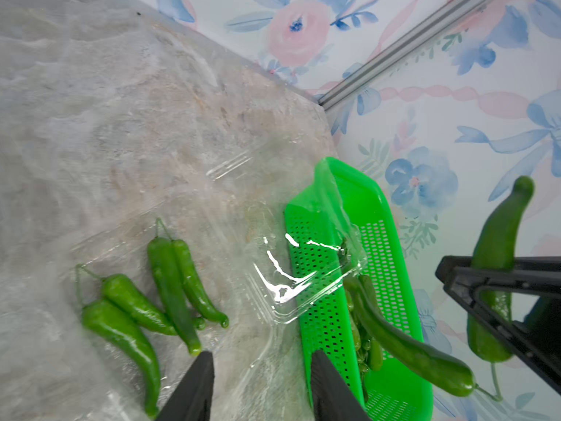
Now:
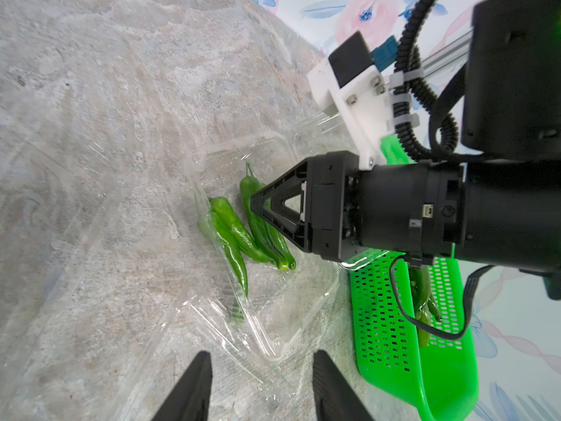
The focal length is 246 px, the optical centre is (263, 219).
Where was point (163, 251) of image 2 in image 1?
[37, 362]
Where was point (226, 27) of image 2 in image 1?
[126, 56]
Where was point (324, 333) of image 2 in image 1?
[270, 384]
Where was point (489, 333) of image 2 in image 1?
[444, 332]
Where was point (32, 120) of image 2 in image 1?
out of view
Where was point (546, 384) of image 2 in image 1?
[495, 376]
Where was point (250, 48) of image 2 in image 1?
[161, 76]
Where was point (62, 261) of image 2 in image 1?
out of view
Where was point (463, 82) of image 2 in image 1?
moved
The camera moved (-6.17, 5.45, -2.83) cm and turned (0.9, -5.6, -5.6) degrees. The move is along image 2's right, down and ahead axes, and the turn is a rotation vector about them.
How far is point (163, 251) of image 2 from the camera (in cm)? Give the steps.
Same point in image 1: (37, 362)
Lens distortion: small, but non-square pixels can throw off triangulation
Depth by eye ≈ 21.1 cm
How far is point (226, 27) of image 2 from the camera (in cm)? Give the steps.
Same point in image 1: (126, 56)
Lens distortion: small, but non-square pixels can throw off triangulation
Depth by eye ≈ 32.5 cm
